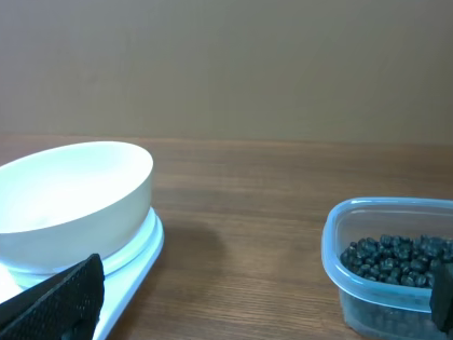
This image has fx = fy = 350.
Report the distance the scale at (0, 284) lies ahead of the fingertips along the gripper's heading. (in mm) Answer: 165 mm.
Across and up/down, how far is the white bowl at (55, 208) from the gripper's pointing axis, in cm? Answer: Left by 24.6 cm, then down by 14.9 cm.
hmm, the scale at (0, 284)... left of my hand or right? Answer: Left.
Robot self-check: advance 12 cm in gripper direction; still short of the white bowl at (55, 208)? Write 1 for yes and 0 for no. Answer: 1
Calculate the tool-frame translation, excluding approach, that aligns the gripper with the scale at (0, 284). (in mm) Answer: Left by 252 mm, then down by 173 mm.
